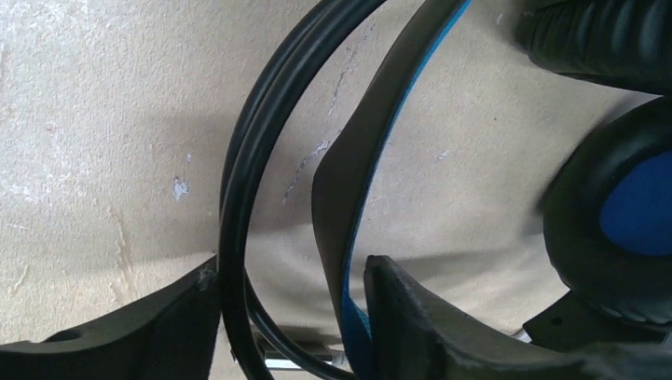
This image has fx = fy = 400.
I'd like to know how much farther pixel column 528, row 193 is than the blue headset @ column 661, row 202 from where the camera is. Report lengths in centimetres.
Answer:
4.4 centimetres
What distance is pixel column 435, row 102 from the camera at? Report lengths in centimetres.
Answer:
16.5 centimetres
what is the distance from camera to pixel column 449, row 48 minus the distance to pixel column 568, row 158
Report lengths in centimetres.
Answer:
-3.9 centimetres
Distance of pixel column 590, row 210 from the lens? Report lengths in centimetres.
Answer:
17.9 centimetres
